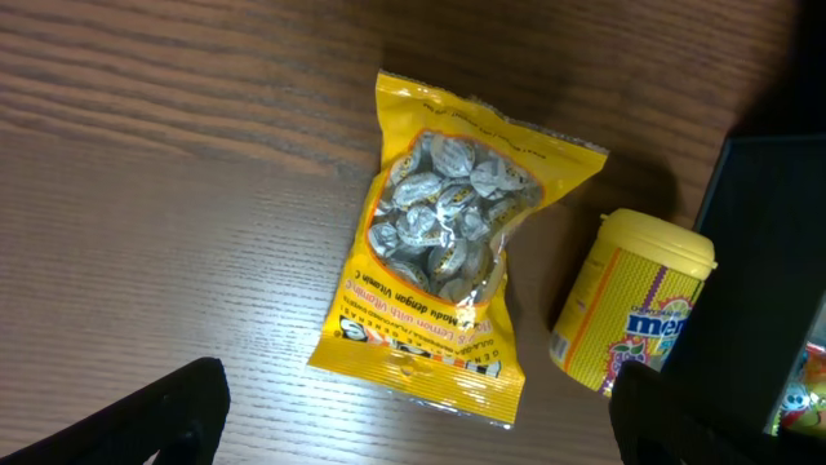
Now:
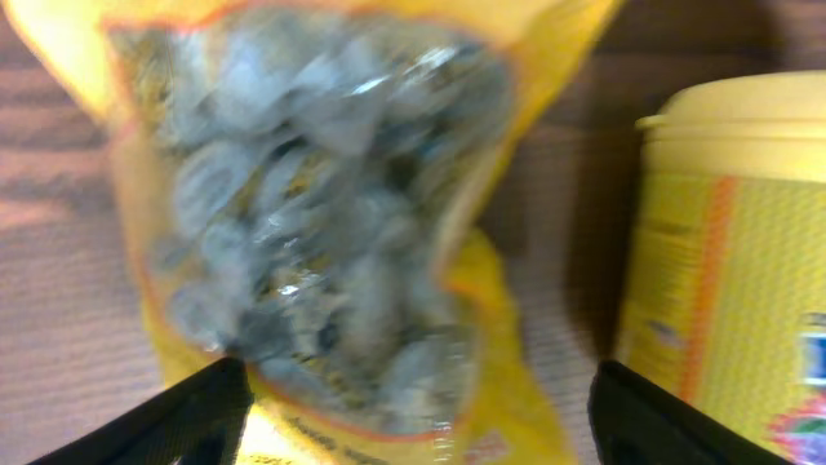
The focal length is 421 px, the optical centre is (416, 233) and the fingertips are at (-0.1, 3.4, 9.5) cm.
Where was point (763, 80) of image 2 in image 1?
[644, 217]
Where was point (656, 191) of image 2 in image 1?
[596, 247]
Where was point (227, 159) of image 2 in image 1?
[436, 181]
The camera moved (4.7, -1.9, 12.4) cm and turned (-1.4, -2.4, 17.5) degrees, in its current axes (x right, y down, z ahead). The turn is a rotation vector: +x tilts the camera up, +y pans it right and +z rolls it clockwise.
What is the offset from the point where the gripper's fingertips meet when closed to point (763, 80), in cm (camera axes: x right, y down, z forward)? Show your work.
Same point in image 1: (644, 217)
Lens distortion: small
Corrected for the turn = (644, 217) rotated by (1.4, 2.4, -17.5) degrees = (650, 134)
Disparity in x = 650 - 763 = -113 px
Pixels from centre = 650 - 416 = 234 px
Depth = (focal length * move right - pixels from centre * move ahead) / disparity = (421 * 4.7 - 234 * 12.4) / (-113) = (1978.7 - 2901.6) / (-113) = -922.9 / (-113) = 8.2 cm
Right of the camera = (x - centre x) * depth / focal length = (763 - 416) * 8.2 / 421 = 6.8 cm
Down from the camera = (y - centre y) * depth / focal length = (80 - 233) * 8.2 / 421 = -3.0 cm
Offset = (right, down, depth) - fingertips = (6.8, -3.0, 8.2) - (-0.1, 3.4, 9.5) = (6.9, -6.4, -1.3) cm
Between the fingers? no
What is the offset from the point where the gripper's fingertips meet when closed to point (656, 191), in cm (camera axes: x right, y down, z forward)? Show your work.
Same point in image 1: (596, 247)
Lens distortion: small
Corrected for the turn = (596, 247) rotated by (1.4, 2.4, -17.5) degrees = (611, 178)
Disparity in x = 611 - 656 = -45 px
Pixels from centre = 611 - 416 = 195 px
Depth = (focal length * move right - pixels from centre * move ahead) / disparity = (421 * 4.7 - 195 * 12.4) / (-45) = (1978.7 - 2418) / (-45) = -439.3 / (-45) = 9.8 cm
Right of the camera = (x - centre x) * depth / focal length = (656 - 416) * 9.8 / 421 = 5.6 cm
Down from the camera = (y - centre y) * depth / focal length = (191 - 233) * 9.8 / 421 = -1.0 cm
Offset = (right, down, depth) - fingertips = (5.6, -1.0, 9.8) - (-0.1, 3.4, 9.5) = (5.7, -4.4, 0.3) cm
Between the fingers? no
